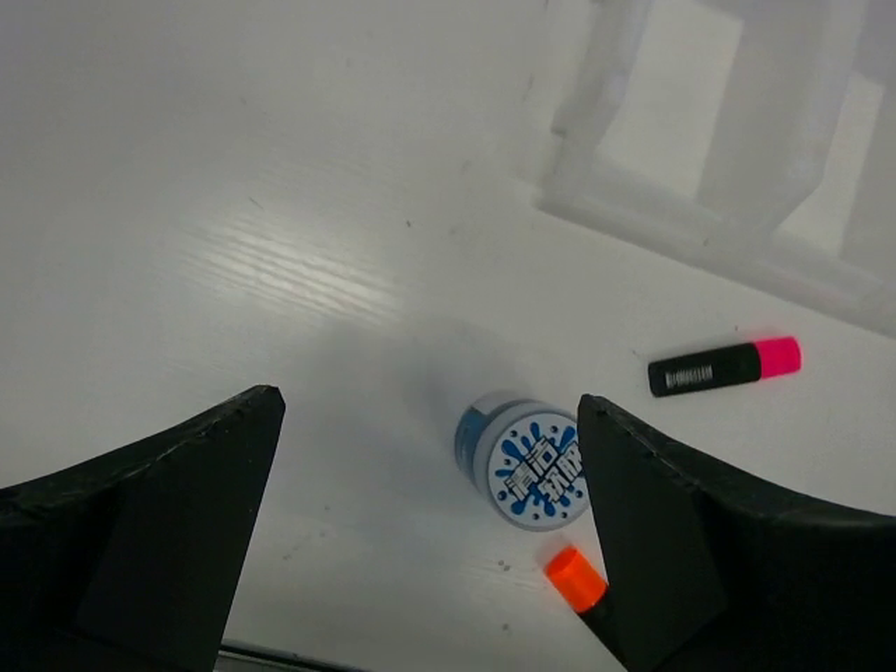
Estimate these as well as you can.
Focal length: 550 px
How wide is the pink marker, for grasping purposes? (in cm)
2.6 centimetres
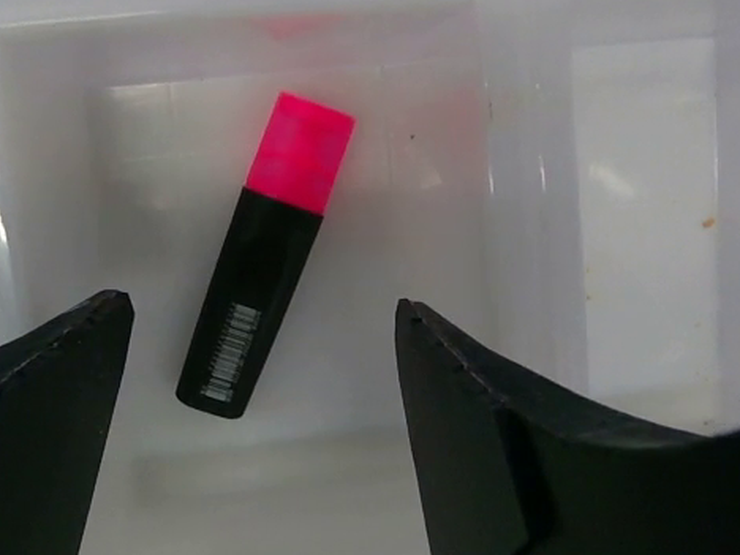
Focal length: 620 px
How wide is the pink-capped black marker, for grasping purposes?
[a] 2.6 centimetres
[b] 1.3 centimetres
a
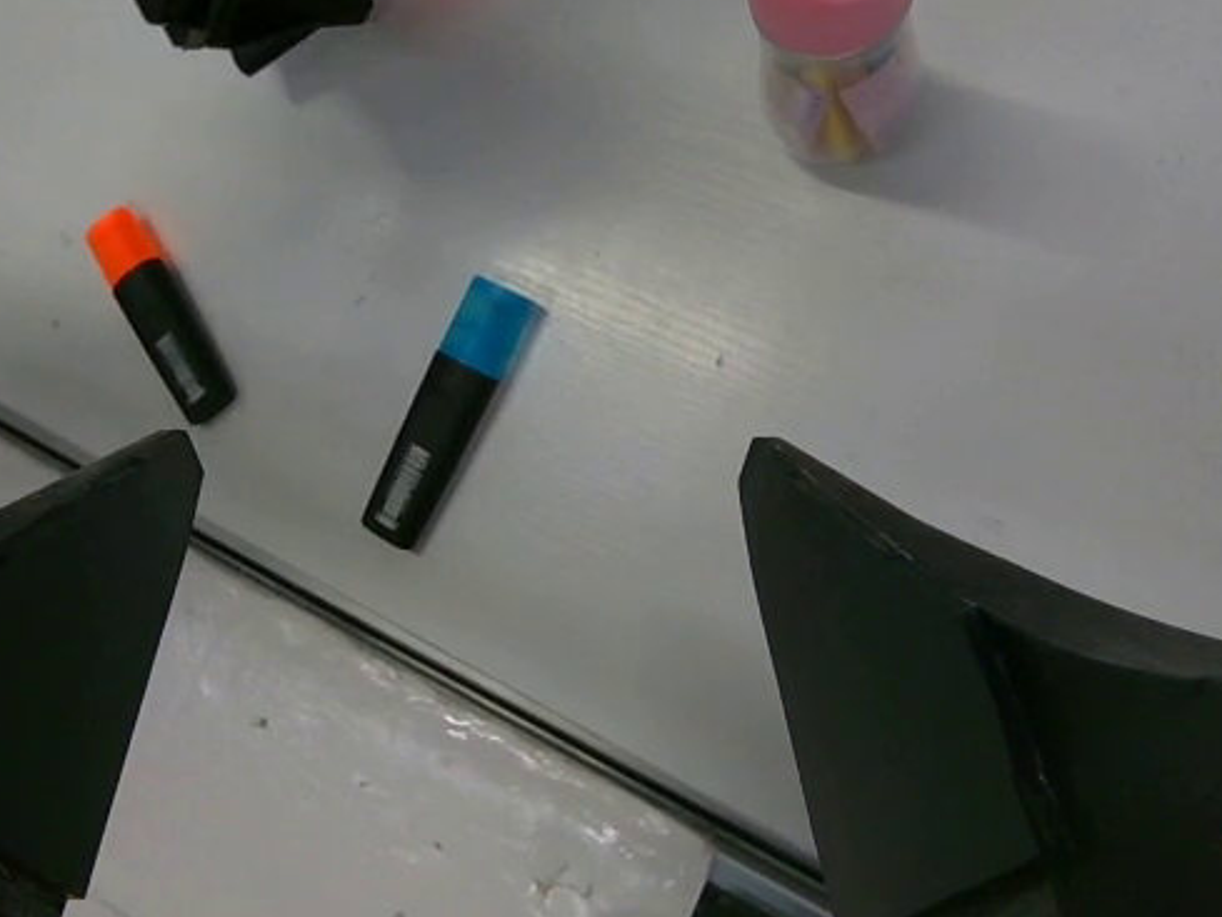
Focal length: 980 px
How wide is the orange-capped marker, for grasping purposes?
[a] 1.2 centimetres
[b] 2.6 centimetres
b
